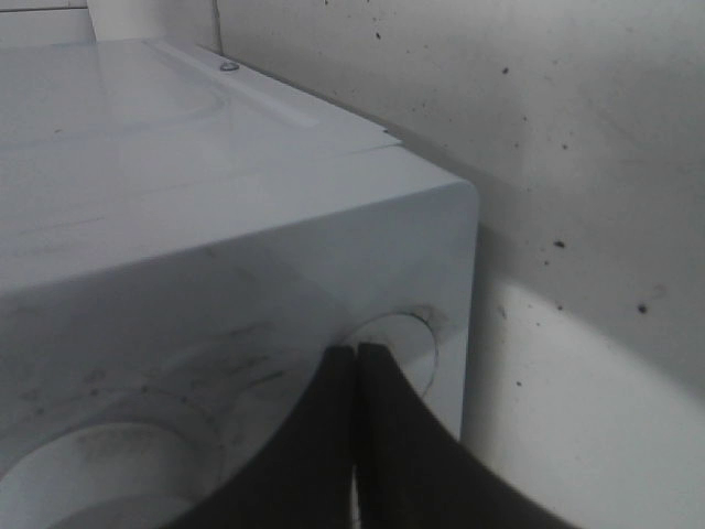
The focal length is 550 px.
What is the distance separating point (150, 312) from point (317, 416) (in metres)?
0.04

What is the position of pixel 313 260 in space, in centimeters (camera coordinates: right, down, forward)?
(-0.8, 0.4, 11.1)

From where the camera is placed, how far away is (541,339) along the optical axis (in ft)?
0.48

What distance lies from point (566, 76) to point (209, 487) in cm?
11.6

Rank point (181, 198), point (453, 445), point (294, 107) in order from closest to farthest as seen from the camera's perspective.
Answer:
point (453, 445), point (181, 198), point (294, 107)

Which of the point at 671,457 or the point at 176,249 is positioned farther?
the point at 671,457

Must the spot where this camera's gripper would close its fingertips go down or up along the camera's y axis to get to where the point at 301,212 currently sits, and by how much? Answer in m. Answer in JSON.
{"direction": "up", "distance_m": 0.037}

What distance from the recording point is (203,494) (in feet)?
0.34

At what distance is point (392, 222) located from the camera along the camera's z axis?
4.67 inches

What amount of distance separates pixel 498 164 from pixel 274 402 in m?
0.08

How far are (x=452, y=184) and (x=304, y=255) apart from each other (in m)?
0.04

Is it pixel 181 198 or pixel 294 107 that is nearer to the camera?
pixel 181 198

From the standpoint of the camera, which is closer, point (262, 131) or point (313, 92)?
point (262, 131)

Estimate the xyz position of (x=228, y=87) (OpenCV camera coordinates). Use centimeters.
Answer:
(-4.8, -6.0, 21.4)

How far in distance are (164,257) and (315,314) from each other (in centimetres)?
3.5

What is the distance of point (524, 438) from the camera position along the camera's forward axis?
0.16 m

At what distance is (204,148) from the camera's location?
145 millimetres

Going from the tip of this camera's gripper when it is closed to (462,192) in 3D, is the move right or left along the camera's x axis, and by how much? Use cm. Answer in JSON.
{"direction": "right", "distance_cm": 2.5}

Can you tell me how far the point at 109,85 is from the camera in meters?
0.21

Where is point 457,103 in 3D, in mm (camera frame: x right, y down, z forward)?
(30, -39, 155)

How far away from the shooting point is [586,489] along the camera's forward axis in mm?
144

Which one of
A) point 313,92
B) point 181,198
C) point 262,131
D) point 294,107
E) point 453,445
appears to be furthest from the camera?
point 313,92

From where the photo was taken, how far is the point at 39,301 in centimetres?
8.7

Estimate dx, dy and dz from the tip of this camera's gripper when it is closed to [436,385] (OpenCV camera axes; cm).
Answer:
(2.2, 0.6, 2.5)

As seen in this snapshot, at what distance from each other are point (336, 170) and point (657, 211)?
6.8 centimetres

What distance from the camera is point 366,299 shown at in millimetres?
122

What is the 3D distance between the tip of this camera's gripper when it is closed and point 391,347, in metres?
0.02
